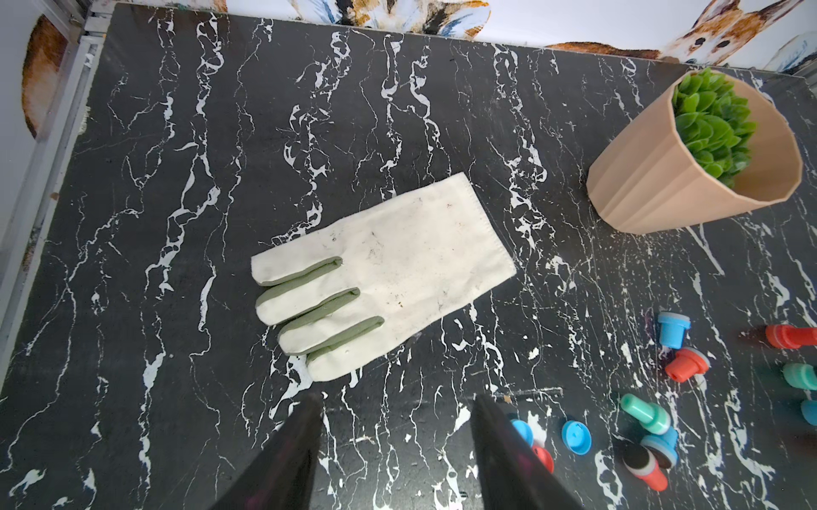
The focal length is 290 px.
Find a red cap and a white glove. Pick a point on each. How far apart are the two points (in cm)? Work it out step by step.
Red cap: at (690, 364), depth ~ 30.3 cm
White glove: at (401, 262), depth ~ 29.9 cm
Gap across the image ~ 32.5 cm
Depth gap = 30.3 - 29.9 = 0.4 cm
Distance = sqrt(gap across the image**2 + depth gap**2) = sqrt(32.5**2 + 0.4**2) = 32.5 cm
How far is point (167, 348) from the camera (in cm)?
25.5
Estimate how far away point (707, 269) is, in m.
0.366
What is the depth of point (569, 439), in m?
0.281
